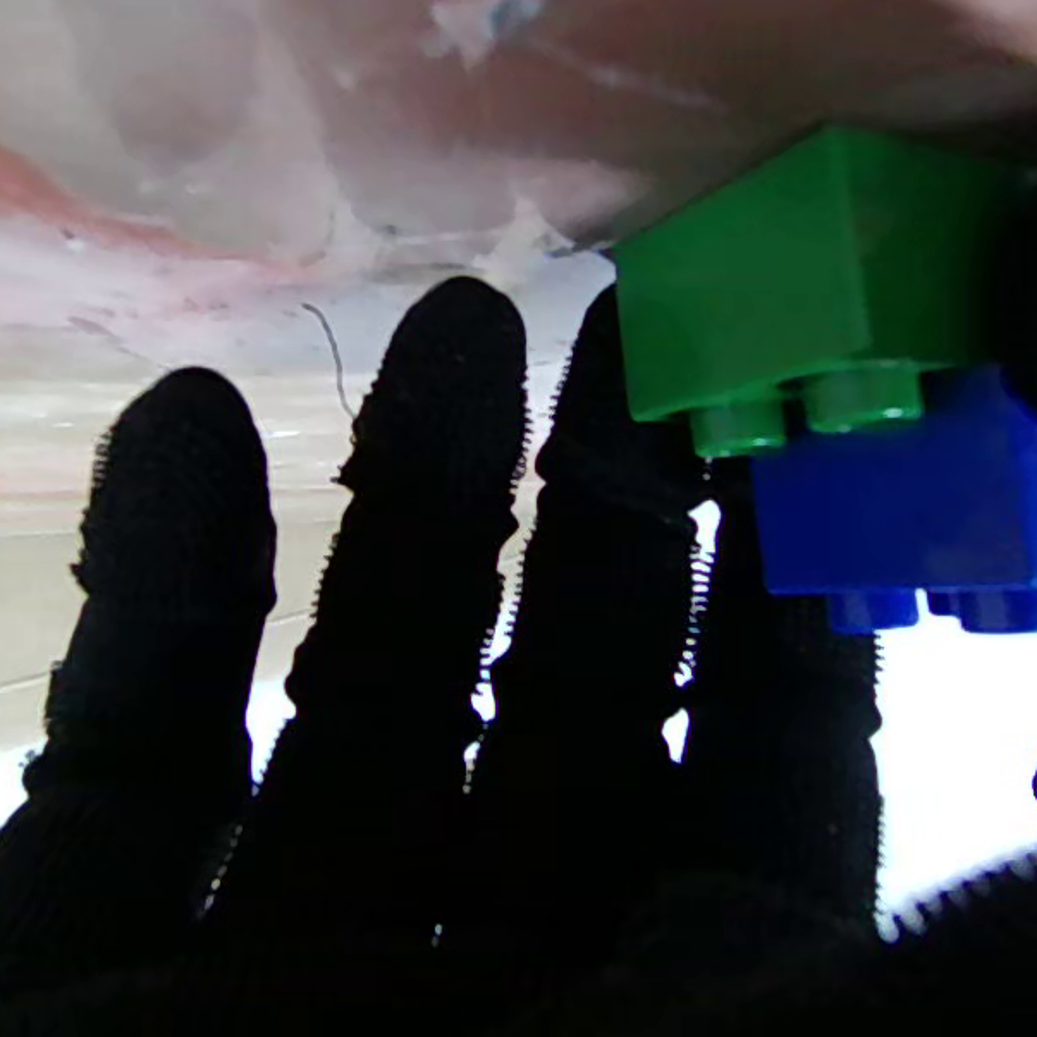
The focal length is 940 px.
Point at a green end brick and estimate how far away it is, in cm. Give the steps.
Pixel: (798, 291)
Endpoints: (621, 324), (981, 251)
Apparent size = √((981 - 621)² + (324 - 251)²) = 367 px
Physical size ≈ 3.4 cm
Distance = focal length × physical size / apparent size = 940 × 3.4 / 367 = 8.7 cm
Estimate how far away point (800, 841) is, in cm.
10.1
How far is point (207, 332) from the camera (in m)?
0.12
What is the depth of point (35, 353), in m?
0.12
